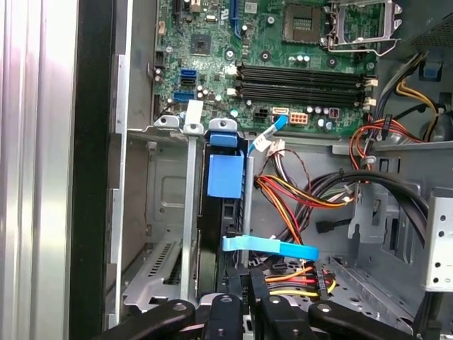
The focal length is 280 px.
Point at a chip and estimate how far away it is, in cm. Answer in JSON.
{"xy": [302, 19], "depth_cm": 31.4}
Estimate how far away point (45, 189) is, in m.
0.332
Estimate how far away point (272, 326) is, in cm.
9.3
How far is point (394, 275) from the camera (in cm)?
26.4
